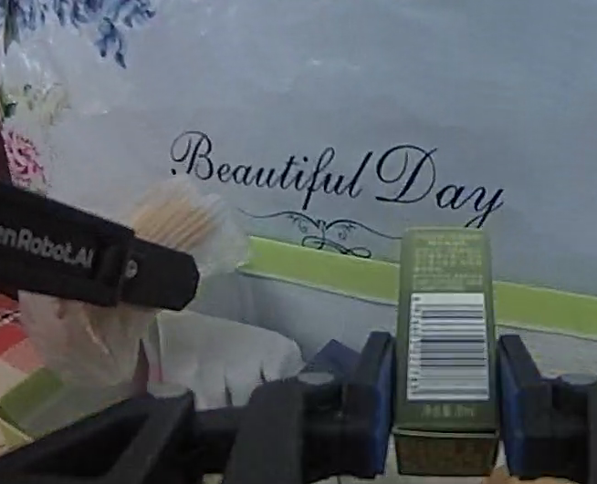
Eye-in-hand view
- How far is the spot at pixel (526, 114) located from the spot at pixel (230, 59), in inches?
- approximately 5.5 in
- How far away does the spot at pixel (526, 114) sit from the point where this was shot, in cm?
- approximately 24.6 cm
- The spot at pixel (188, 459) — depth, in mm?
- approximately 90 mm
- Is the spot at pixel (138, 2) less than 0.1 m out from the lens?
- no
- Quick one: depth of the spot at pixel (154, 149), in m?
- approximately 0.355 m
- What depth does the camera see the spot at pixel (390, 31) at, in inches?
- approximately 10.3 in
